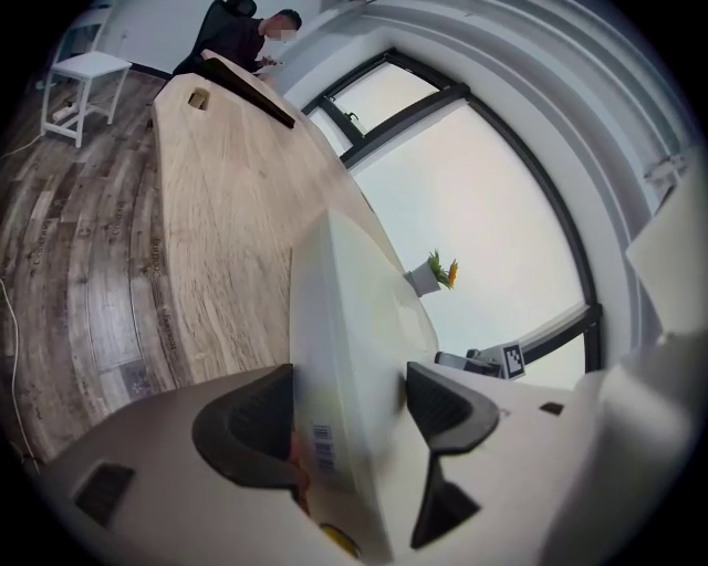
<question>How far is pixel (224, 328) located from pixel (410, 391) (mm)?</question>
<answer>Looks like 112mm.</answer>
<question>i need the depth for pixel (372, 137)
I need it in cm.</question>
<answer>About 93.7cm.</answer>
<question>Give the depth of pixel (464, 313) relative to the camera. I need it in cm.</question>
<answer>It's roughly 90.4cm from the lens.</answer>
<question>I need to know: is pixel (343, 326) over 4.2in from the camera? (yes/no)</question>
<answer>no</answer>
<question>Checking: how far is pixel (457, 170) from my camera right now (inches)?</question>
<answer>Estimated at 32.7in.</answer>
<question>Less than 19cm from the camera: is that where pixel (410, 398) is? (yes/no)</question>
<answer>yes</answer>
